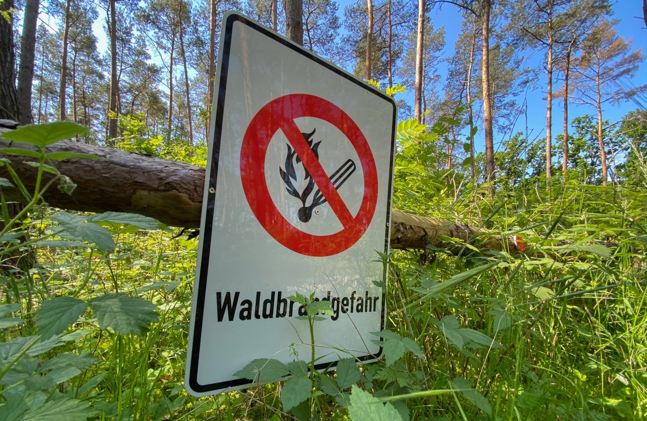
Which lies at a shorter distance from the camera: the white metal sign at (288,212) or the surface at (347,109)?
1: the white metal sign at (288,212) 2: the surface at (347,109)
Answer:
1
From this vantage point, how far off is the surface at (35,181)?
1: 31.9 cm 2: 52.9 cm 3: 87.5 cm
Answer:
2
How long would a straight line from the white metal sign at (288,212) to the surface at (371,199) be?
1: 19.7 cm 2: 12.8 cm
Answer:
1
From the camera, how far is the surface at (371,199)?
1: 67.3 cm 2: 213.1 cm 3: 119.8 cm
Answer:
1
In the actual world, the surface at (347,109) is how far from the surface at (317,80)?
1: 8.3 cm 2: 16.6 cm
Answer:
1
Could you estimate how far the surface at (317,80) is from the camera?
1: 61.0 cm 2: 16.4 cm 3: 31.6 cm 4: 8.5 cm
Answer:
1
